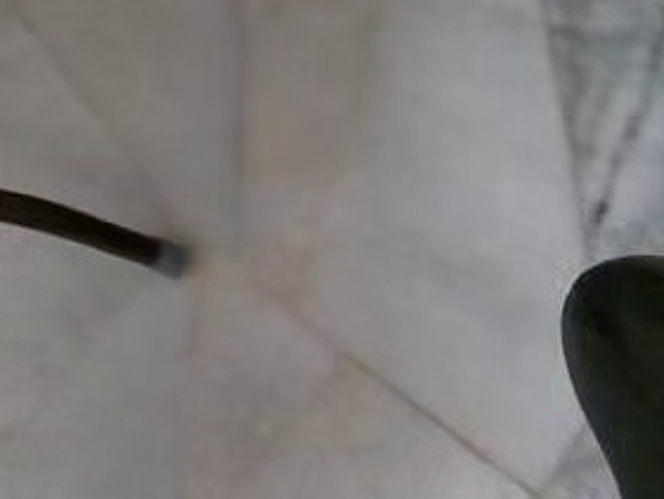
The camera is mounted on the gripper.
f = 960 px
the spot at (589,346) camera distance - 10 centimeters
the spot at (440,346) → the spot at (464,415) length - 5 centimeters
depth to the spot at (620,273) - 10 centimeters
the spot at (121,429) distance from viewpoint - 66 centimeters
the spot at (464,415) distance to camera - 71 centimeters
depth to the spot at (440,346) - 72 centimeters
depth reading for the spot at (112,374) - 67 centimeters
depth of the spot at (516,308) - 74 centimeters
